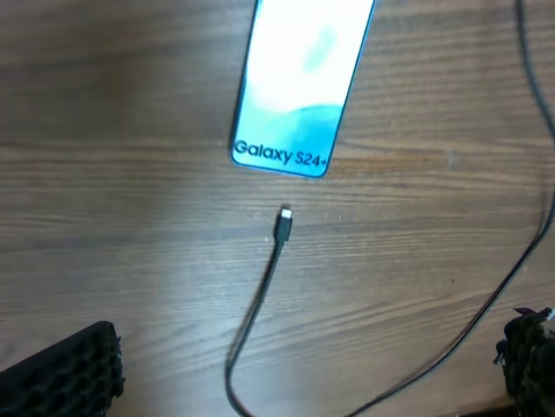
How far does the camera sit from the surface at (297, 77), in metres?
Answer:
0.255 metres
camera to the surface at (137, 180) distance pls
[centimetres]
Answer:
27.5 centimetres
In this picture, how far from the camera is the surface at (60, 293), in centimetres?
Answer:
30.1 centimetres
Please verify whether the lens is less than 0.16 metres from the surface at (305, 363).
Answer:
No
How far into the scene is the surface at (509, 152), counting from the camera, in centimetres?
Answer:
31.9 centimetres
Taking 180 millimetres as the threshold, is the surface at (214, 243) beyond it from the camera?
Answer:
Yes
